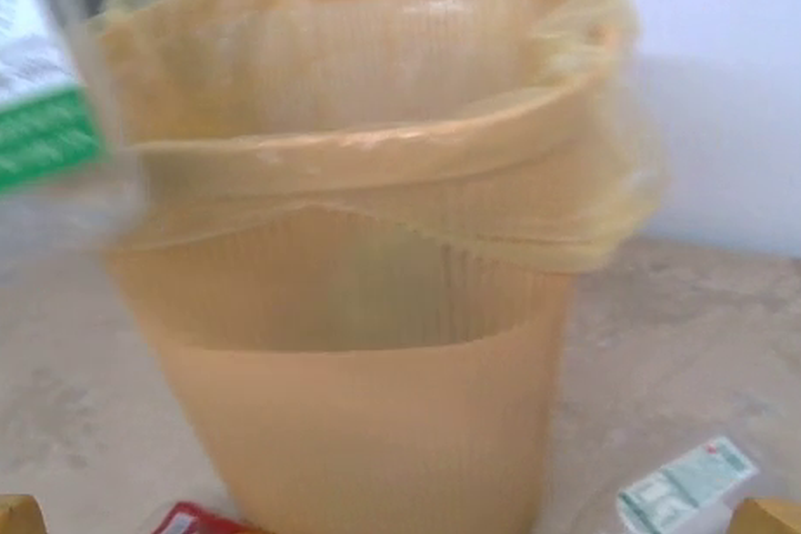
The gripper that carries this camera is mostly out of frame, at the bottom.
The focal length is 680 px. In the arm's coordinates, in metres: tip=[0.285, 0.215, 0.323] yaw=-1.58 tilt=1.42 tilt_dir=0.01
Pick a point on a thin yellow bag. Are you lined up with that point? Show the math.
Thin yellow bag: at (368, 45)
Going straight down, the gripper lands: below the image
Error right in the image ≈ -0.020 m
Error up in the image ≈ 0.383 m
Image right, in the arm's axes = (cos(yaw), sin(yaw)) = (cos(-1.58), sin(-1.58)) = (-0.009, -1.000)
Image up, in the arm's axes = (-sin(yaw), cos(yaw)) = (1.000, -0.009)
Move = error right × image right + error up × image up = -0.020 × (-0.009, -1.000) + 0.383 × (1.000, -0.009) = (0.383, 0.017) m
Target = tip + move = (0.285, 0.215) + (0.383, 0.017) = (0.668, 0.232) m
Distance to move = √(0.383² + 0.017²) = 0.383 m
Lined up (within 0.02 m)? 0.383 ≥ 0.02, so no
